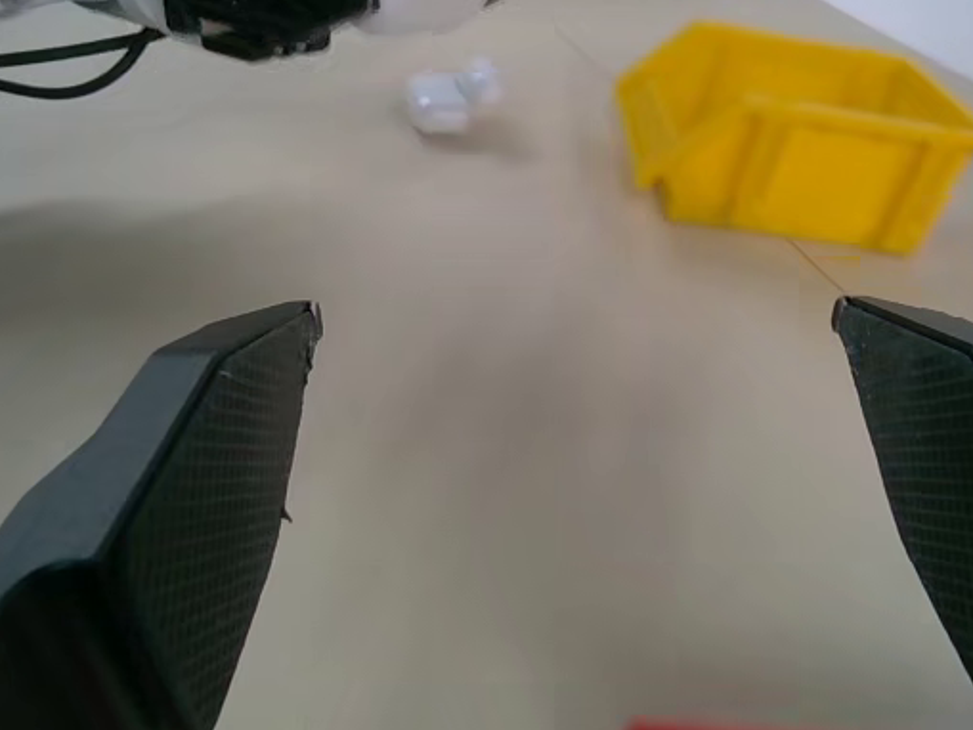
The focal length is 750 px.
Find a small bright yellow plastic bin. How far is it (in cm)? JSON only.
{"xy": [801, 144], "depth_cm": 38.9}
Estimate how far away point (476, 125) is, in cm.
47.7
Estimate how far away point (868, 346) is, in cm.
9.4
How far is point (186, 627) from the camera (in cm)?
6.4
